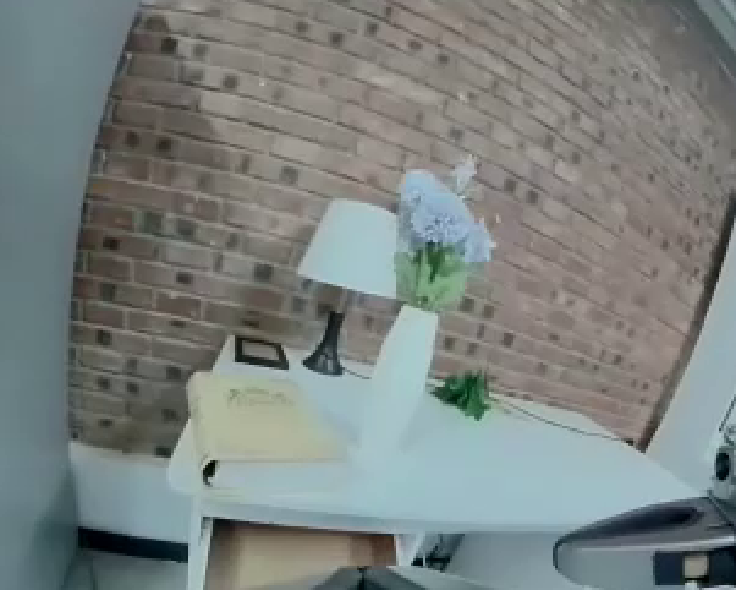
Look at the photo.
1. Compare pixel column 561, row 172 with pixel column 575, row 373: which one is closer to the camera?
pixel column 561, row 172
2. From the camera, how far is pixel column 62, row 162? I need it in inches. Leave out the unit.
21.3
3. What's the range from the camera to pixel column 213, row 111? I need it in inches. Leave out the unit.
29.4
